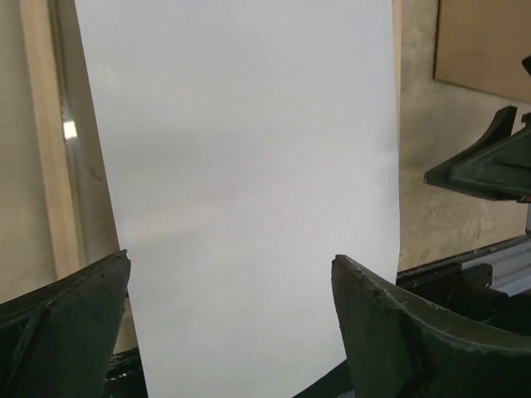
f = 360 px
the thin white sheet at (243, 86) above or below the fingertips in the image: Above.
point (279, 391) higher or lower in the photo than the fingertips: Lower.
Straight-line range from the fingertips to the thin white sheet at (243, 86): 0.20 metres.
